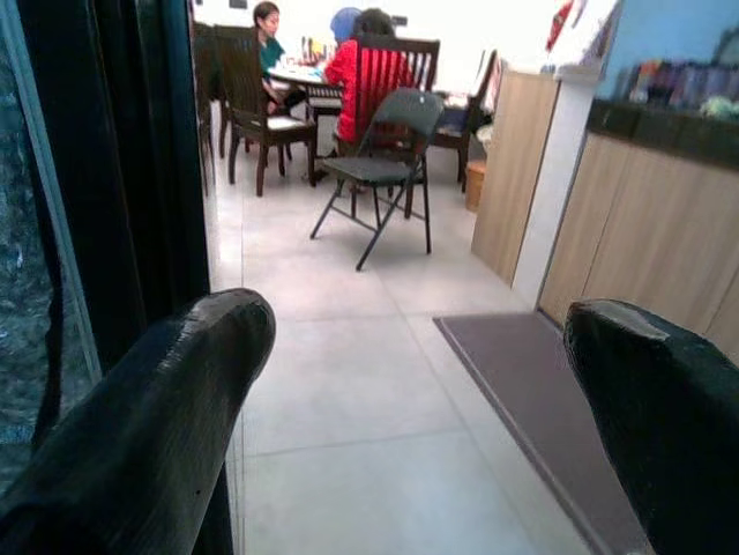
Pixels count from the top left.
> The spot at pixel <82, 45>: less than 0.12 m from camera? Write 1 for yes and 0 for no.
0
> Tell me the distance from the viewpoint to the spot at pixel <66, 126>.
20.3 cm or so.
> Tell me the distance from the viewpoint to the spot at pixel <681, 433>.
Its depth is about 6.9 cm.
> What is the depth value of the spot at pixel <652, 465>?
It's roughly 7.6 cm from the lens.
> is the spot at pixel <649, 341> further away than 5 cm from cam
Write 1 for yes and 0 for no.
1
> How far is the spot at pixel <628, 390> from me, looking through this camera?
8.1 cm from the camera.
